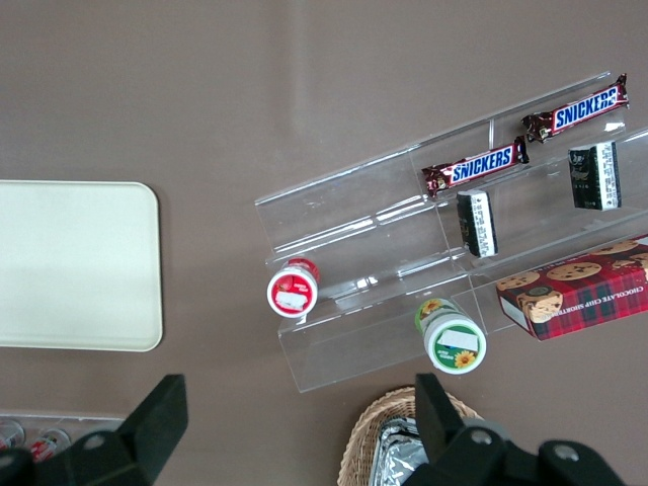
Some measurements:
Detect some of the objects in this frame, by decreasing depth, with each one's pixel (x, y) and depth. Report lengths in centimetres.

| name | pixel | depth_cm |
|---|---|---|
| wicker basket | [357, 459] | 57.7 |
| clear plastic organizer | [380, 245] | 56.3 |
| silver foil packet | [399, 451] | 51.5 |
| chocolate bar | [441, 176] | 48.1 |
| chocolate bar | [474, 211] | 42.7 |
| white cup green lid | [454, 343] | 34.5 |

